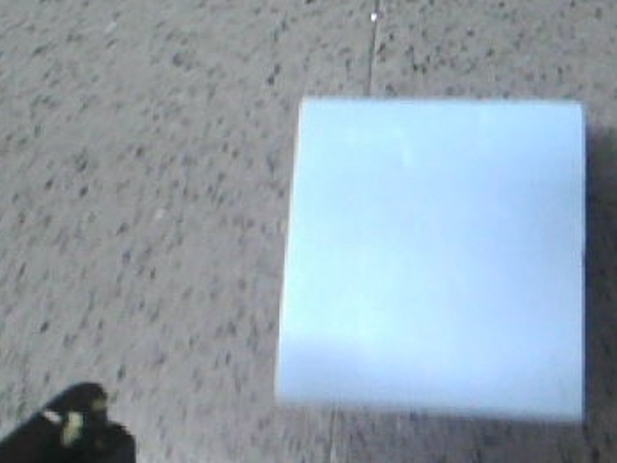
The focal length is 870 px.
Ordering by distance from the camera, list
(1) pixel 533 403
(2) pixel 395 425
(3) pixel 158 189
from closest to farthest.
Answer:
(1) pixel 533 403
(2) pixel 395 425
(3) pixel 158 189

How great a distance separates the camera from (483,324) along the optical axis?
165 millimetres

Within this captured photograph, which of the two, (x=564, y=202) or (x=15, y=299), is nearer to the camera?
(x=564, y=202)

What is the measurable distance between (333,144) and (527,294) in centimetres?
5.0

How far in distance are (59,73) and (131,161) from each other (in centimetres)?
3.6

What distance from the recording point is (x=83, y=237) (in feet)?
0.812

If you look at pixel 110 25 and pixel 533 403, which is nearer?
pixel 533 403

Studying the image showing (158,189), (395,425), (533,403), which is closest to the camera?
(533,403)

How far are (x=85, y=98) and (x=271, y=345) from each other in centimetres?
9.1

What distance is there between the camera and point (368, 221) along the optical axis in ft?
0.570

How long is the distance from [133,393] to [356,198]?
0.096 m

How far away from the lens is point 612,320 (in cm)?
21.6

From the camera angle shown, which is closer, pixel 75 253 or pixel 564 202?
pixel 564 202

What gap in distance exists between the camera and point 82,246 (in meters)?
0.247

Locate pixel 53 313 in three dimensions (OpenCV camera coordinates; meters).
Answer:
(-0.069, 0.022, 0.245)

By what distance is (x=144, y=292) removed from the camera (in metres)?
0.241

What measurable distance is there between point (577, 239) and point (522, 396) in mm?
32

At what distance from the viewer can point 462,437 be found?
21.8 centimetres

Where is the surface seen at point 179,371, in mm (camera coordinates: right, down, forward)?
(-34, 37, 235)

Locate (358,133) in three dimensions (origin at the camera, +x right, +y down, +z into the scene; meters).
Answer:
(0.010, -0.020, 0.179)

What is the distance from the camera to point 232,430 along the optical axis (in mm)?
229

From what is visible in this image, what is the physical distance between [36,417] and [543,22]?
181mm

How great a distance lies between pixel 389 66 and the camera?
0.242 metres
